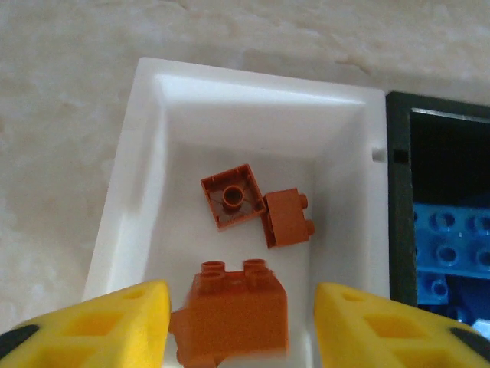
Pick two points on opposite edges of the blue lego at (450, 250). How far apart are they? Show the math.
True span ≈ 3.1 cm
Opposite edges: (449, 274), (454, 207)
Span in pixels = sqrt((454 - 449)^2 + (274 - 207)^2) = 67 px
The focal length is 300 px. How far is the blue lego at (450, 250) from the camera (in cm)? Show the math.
Depth = focal length * true span / span in pixels = 300 * 3.1 / 67 = 13.9 cm
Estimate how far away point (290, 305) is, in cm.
19.1
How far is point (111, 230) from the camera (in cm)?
12.2
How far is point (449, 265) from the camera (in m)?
0.14
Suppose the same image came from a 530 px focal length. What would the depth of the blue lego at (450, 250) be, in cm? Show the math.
Depth = focal length * true span / span in pixels = 530 * 3.1 / 67 = 24.5 cm
